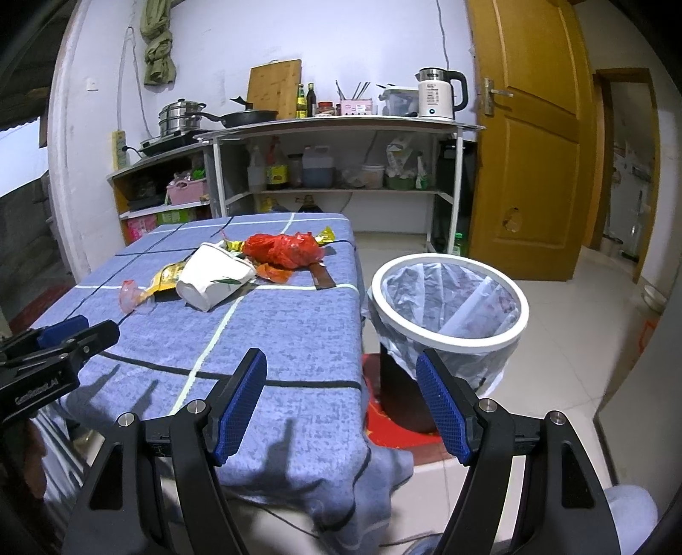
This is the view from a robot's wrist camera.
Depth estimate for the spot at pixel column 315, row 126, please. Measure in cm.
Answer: ~95.3 cm
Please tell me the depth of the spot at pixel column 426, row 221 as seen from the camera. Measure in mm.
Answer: ~1441 mm
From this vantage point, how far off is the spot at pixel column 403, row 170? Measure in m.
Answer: ~1.155 m
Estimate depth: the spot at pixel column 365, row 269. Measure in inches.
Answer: ~51.5 in
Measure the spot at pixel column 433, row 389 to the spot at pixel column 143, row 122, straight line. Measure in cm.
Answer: ~189.6 cm
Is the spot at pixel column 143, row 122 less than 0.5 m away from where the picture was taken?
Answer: No
